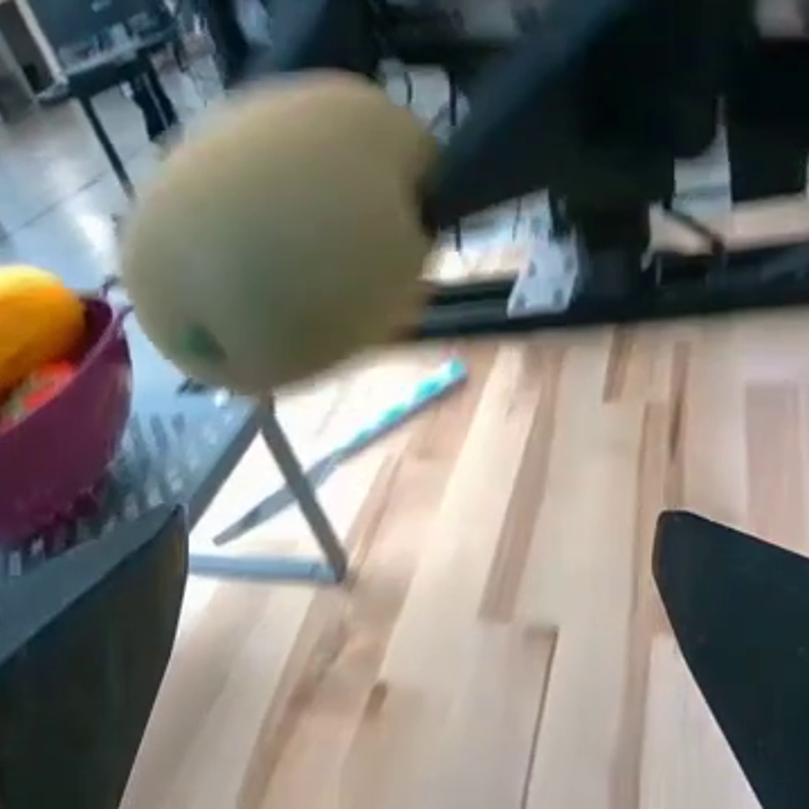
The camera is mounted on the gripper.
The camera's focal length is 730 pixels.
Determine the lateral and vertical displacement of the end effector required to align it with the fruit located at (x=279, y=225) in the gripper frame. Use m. The gripper is lined up with the fruit located at (x=279, y=225) once it moves 0.022 m to the left and 0.044 m up.
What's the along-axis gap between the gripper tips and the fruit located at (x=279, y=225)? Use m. Measured along the approach axis, the fingertips are short of the fruit located at (x=279, y=225) by 0.017 m.
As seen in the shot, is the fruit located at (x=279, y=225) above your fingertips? Yes.
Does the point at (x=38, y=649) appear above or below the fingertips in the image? In the image, the point at (x=38, y=649) is below the fingertips.
